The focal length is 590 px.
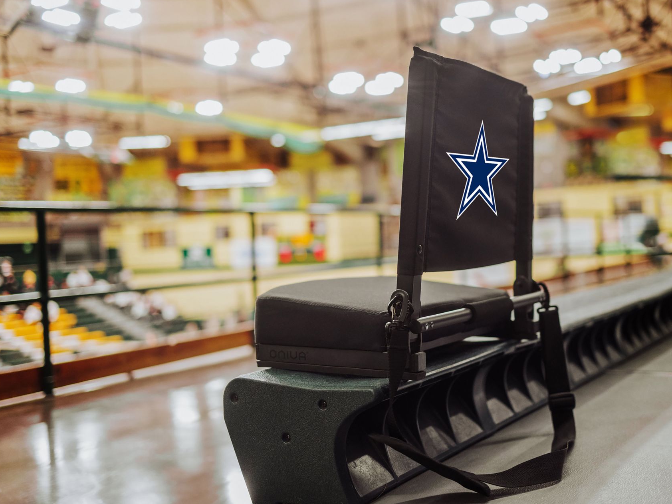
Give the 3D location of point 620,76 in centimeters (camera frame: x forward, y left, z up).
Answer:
(1293, -638, 392)

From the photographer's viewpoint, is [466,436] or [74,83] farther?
[74,83]

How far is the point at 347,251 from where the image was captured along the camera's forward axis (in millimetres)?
17623

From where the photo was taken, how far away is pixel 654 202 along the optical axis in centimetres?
894

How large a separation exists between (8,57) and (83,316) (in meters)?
5.08

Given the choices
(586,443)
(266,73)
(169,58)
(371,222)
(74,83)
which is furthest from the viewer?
(371,222)

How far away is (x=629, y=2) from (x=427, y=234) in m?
10.7

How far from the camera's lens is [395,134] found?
57.1 feet

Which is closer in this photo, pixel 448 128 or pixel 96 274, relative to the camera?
pixel 448 128

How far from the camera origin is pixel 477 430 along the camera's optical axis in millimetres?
1470

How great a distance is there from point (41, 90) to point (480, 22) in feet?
30.1

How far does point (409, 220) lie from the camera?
1.08 meters

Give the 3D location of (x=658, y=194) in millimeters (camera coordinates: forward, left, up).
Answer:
(8879, -4969, 888)

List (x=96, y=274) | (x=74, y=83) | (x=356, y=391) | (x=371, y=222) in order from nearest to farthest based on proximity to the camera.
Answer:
(x=356, y=391) < (x=96, y=274) < (x=74, y=83) < (x=371, y=222)

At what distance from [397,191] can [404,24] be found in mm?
10027

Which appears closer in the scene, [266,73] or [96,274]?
[96,274]

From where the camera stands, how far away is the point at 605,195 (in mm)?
15507

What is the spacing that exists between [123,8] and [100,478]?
6.37m

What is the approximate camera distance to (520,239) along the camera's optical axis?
1.50 metres

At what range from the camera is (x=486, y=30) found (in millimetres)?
11836

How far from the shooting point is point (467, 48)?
1290 centimetres

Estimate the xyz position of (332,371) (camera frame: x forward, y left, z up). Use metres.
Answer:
(1.17, 0.01, -0.24)

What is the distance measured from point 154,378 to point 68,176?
15764 mm
